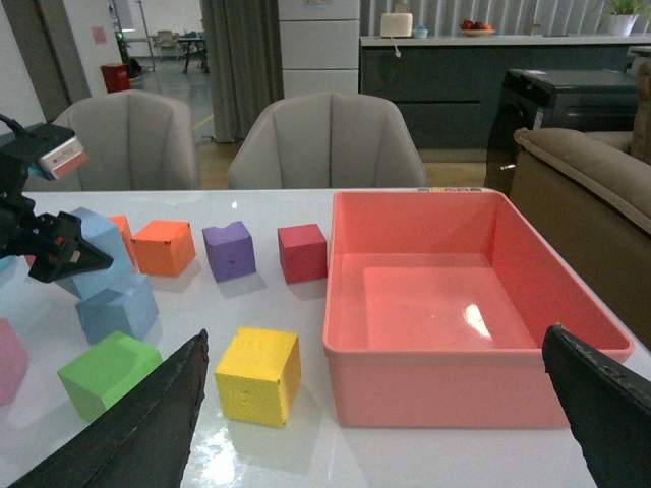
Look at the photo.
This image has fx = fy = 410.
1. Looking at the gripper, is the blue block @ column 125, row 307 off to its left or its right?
left
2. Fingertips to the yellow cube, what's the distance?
10.7 inches
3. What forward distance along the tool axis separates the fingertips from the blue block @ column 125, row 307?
10.8 inches
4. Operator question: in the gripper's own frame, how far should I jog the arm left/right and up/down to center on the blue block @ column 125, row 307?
9.0 inches left and 8.1 inches down
